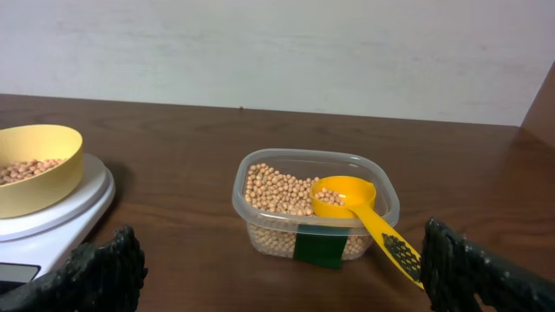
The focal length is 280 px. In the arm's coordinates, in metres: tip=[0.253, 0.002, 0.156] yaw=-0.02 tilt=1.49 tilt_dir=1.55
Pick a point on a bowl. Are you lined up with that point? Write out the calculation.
Bowl: pixel (39, 142)
Where the gripper would land, going straight down: below the picture
Offset right in the picture ≈ -0.267 m
Offset up in the picture ≈ 0.217 m
Picture right, in the arm's axes = (cos(yaw), sin(yaw)) = (cos(-0.02), sin(-0.02)) = (1.000, -0.020)
Picture up, in the arm's axes = (-sin(yaw), cos(yaw)) = (0.020, 1.000)
Move = offset right · picture right + offset up · picture up = -0.267 · (1.000, -0.020) + 0.217 · (0.020, 1.000) = (-0.263, 0.222) m
New position = tip + move = (0.253, 0.002) + (-0.263, 0.222) = (-0.010, 0.224) m
Length of the move = √((-0.263)² + 0.222²) = 0.344 m
Lined up (within 0.02 m)? 0.344 ≥ 0.02, so no
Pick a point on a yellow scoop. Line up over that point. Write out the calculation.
Yellow scoop: pixel (355, 189)
Where the gripper would land, going straight down: below the picture
Offset right in the picture ≈ 0.090 m
Offset up in the picture ≈ 0.178 m
Picture right, in the arm's axes = (cos(yaw), sin(yaw)) = (cos(-0.02), sin(-0.02)) = (1.000, -0.020)
Picture up, in the arm's axes = (-sin(yaw), cos(yaw)) = (0.020, 1.000)
Move = offset right · picture right + offset up · picture up = 0.090 · (1.000, -0.020) + 0.178 · (0.020, 1.000) = (0.094, 0.176) m
New position = tip + move = (0.253, 0.002) + (0.094, 0.176) = (0.347, 0.178) m
Length of the move = √(0.094² + 0.176²) = 0.200 m
Lined up before moving (within 0.02 m)? 0.200 ≥ 0.02, so no
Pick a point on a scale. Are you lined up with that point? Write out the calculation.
Scale: pixel (43, 234)
Where the gripper would land, going straight down: below the picture
Offset right in the picture ≈ -0.215 m
Offset up in the picture ≈ 0.128 m
Picture right, in the arm's axes = (cos(yaw), sin(yaw)) = (cos(-0.02), sin(-0.02)) = (1.000, -0.020)
Picture up, in the arm's axes = (-sin(yaw), cos(yaw)) = (0.020, 1.000)
Move = offset right · picture right + offset up · picture up = -0.215 · (1.000, -0.020) + 0.128 · (0.020, 1.000) = (-0.212, 0.132) m
New position = tip + move = (0.253, 0.002) + (-0.212, 0.132) = (0.041, 0.134) m
Length of the move = √((-0.212)² + 0.132²) = 0.250 m
Lined up (within 0.02 m)? 0.250 ≥ 0.02, so no
